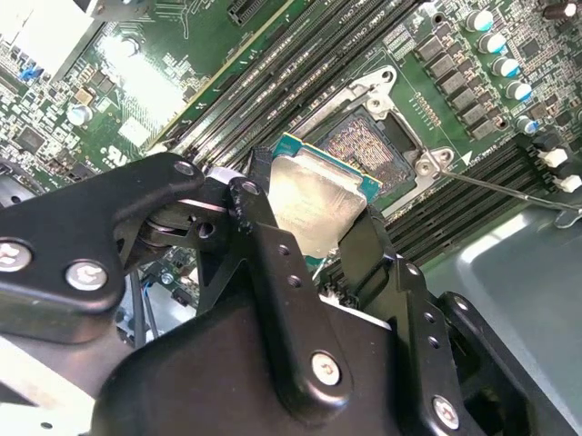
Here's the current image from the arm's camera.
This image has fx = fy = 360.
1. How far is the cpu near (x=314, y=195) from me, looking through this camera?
Approximately 5.6 inches.
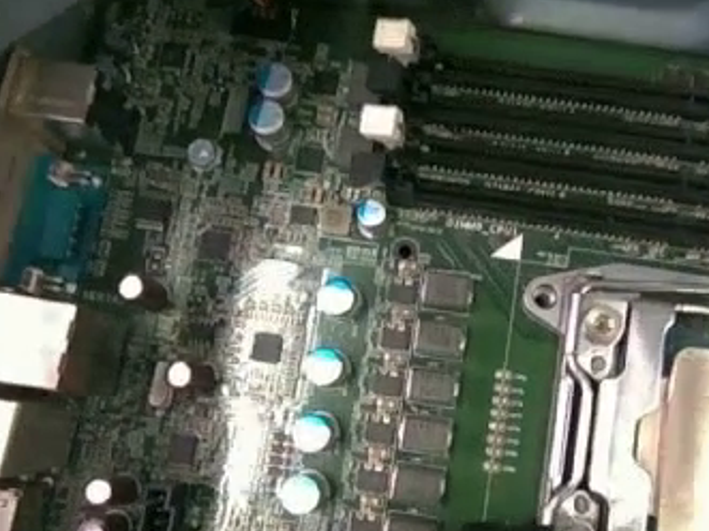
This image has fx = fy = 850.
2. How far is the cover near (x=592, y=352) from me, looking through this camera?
Approximately 7.0 inches.
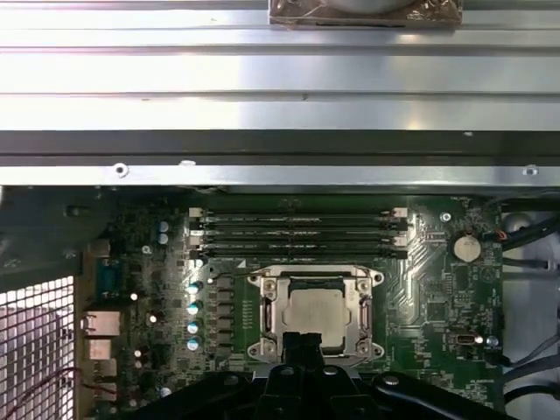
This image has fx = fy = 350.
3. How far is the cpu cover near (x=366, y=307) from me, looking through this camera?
Approximately 10.1 inches.
